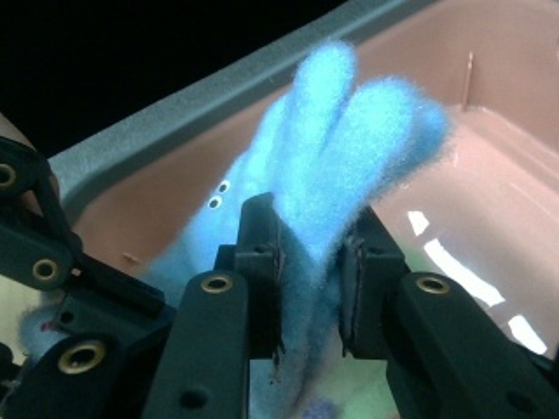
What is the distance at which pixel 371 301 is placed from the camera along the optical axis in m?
0.074

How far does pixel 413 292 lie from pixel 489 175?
191mm

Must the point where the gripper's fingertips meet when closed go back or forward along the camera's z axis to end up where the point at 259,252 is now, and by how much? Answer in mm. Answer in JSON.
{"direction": "back", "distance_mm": 40}

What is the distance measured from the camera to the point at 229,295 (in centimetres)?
6.4

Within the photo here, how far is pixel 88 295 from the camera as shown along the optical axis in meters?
0.079

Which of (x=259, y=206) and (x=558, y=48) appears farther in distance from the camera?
(x=558, y=48)

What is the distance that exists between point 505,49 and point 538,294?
0.430 feet

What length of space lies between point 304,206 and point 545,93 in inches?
7.66

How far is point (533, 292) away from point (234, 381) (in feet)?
0.625

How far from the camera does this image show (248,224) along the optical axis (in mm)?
84

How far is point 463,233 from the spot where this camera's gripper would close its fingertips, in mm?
138

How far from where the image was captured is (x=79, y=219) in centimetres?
18.7

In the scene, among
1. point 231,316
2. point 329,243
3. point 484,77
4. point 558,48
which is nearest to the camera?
point 231,316

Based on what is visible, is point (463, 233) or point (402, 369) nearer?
point (402, 369)

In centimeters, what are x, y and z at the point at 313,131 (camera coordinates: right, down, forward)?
(0.7, -1.7, 8.1)

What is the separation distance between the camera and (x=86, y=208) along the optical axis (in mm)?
189

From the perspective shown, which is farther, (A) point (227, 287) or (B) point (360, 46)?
(B) point (360, 46)

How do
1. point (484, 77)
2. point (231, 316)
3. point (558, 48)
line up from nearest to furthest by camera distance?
point (231, 316)
point (558, 48)
point (484, 77)

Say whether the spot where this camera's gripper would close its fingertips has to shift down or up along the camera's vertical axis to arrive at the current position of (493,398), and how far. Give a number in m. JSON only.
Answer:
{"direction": "down", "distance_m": 0.016}

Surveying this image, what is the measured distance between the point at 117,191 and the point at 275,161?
127 millimetres

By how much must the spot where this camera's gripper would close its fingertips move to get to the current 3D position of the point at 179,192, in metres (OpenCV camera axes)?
(-0.061, -0.016, 0.098)

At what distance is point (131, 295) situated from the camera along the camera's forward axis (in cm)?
8.4

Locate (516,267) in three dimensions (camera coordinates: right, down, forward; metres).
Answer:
(0.119, 0.029, 0.195)

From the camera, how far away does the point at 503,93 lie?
230mm

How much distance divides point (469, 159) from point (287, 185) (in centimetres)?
18.5

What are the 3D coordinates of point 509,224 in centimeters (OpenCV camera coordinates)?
(12.3, 0.8, 20.8)

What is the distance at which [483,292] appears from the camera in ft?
0.630
